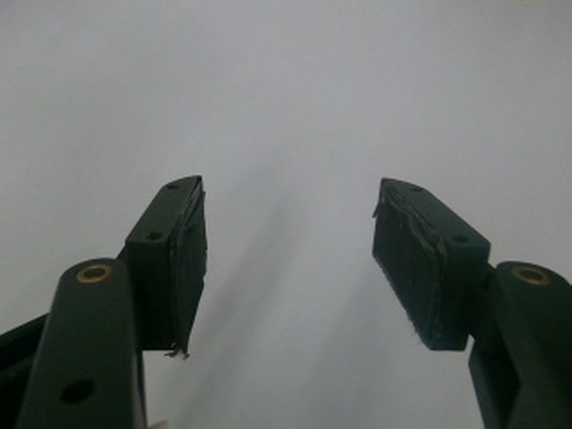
distance from the surface at (235, 129) to the surface at (272, 313) is roughly 81 mm
The camera is separated from the surface at (392, 93) by 189 mm.
The estimated depth of the surface at (345, 147) from the camera is 178 mm.
The actual distance between the surface at (58, 177) and the surface at (345, 147) is close to 124 mm.
